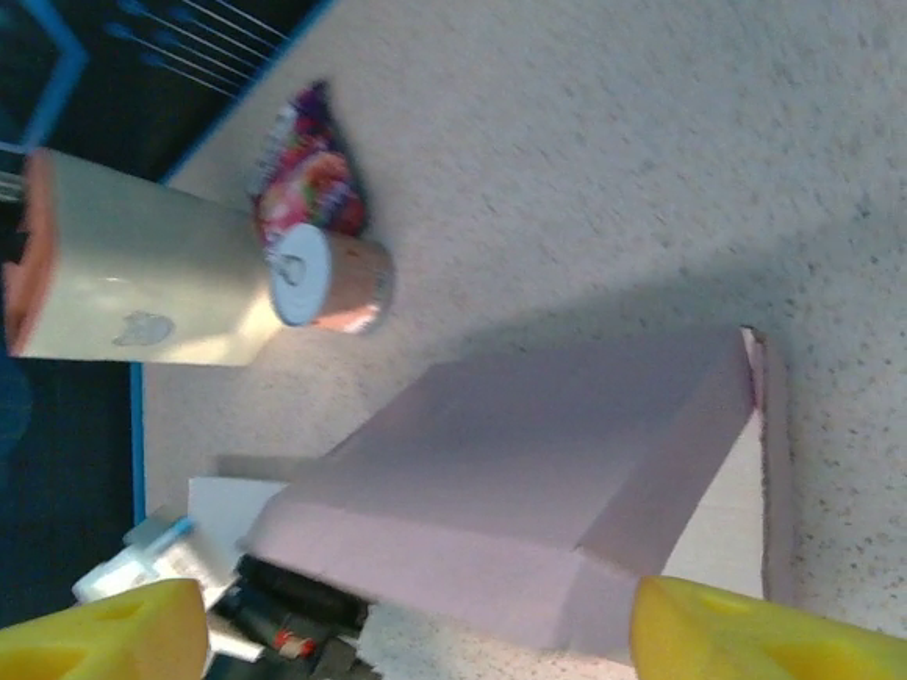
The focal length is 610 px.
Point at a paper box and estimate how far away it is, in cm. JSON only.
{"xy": [505, 501], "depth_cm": 20.2}
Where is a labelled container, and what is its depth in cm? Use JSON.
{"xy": [136, 272], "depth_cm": 45.8}
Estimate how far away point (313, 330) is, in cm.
53.3
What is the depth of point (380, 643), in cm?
44.7
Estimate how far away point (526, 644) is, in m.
0.156
